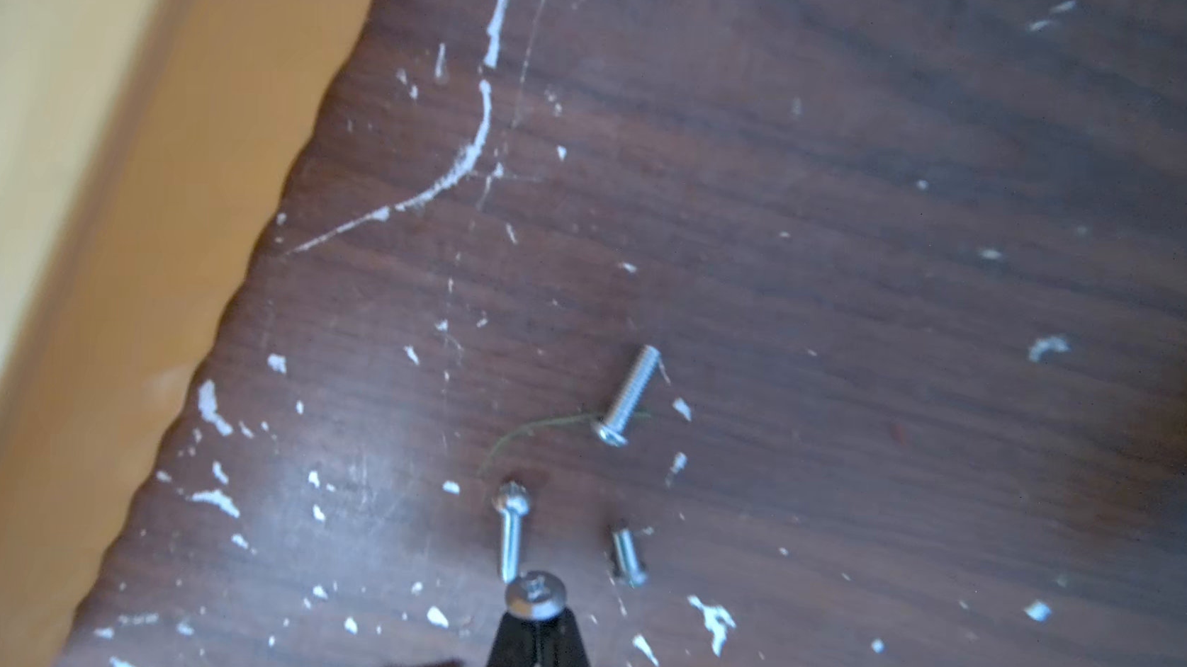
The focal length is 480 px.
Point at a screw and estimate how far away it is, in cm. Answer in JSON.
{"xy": [609, 428], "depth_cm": 11.1}
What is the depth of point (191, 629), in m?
0.123
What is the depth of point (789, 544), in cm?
12.7
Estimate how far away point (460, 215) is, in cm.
10.6
